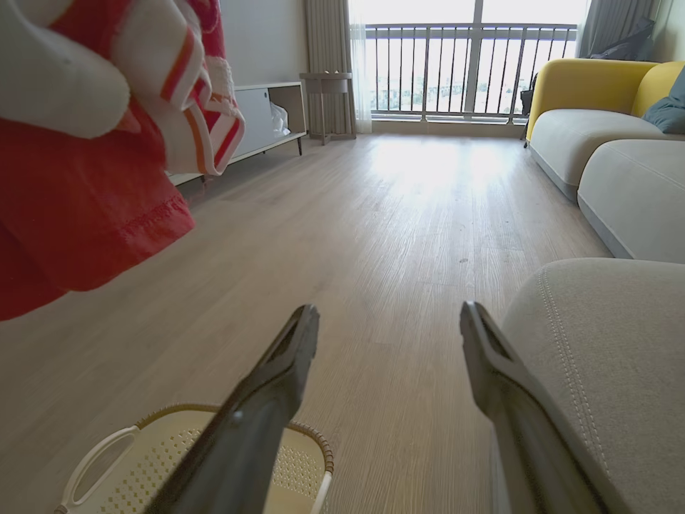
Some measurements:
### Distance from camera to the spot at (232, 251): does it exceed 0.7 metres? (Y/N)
Y.

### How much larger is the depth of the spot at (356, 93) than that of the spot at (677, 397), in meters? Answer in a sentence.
It's 3.09 metres deeper.

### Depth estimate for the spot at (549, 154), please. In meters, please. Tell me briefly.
Approximately 1.89 metres.

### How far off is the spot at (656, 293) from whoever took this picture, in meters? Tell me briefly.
Depth: 0.35 metres.

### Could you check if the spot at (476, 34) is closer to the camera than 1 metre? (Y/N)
N.

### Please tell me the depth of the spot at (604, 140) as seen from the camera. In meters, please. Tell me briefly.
About 1.37 metres from the camera.

